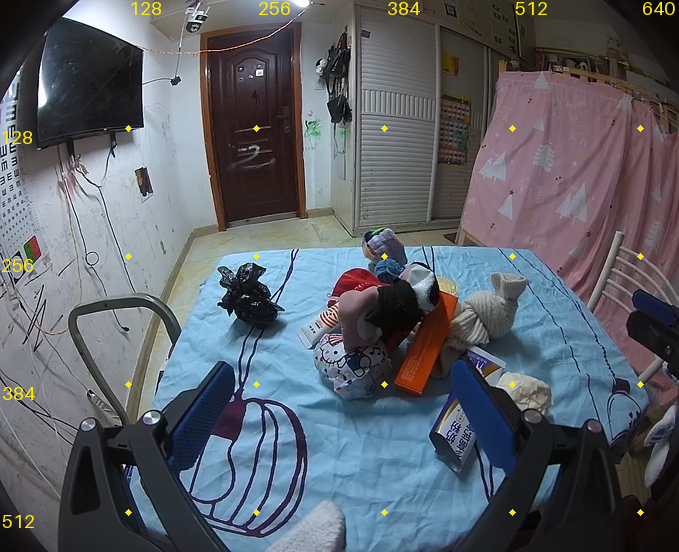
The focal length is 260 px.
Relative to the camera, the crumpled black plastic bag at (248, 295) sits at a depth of 26.0 centimeters.
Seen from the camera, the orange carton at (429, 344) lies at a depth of 20.3 centimeters.
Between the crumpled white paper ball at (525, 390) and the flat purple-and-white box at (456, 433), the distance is 7.1 centimeters.
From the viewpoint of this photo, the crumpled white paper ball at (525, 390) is 15.6 centimeters away.
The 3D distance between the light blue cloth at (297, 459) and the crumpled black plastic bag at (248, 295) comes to 16.8 centimeters.
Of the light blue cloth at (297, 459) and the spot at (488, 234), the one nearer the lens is the light blue cloth at (297, 459).
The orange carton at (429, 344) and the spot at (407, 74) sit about 219.3 centimeters from each other.
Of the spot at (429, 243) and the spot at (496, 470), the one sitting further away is the spot at (429, 243).
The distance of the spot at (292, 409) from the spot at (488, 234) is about 175.7 centimeters.
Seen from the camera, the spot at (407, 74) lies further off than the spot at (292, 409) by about 128.7 centimeters.
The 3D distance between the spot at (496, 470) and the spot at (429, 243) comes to 217.2 centimeters.
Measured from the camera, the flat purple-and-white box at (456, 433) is 14.3 centimeters away.
